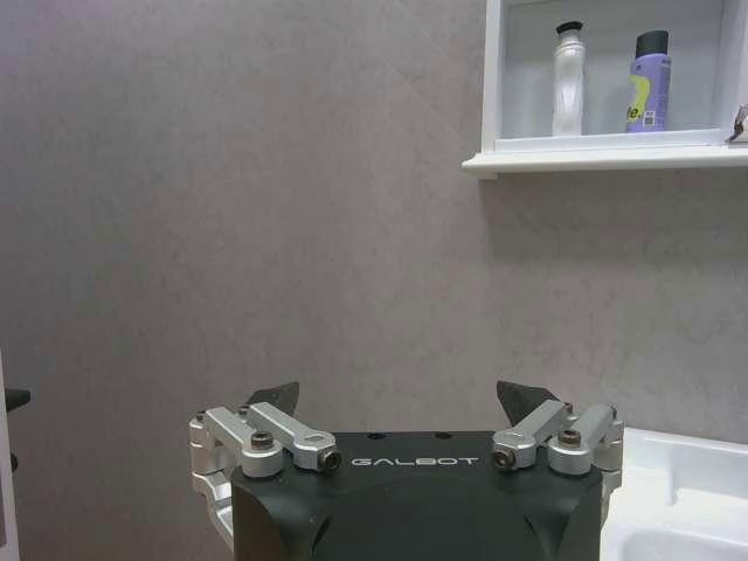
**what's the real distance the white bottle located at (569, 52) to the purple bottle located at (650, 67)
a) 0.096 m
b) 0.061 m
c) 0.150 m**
a

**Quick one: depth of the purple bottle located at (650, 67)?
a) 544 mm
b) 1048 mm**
a

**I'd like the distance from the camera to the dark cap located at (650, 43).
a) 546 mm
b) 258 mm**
a

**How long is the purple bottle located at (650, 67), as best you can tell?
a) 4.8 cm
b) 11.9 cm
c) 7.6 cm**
b

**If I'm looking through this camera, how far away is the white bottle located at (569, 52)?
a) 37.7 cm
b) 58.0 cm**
b

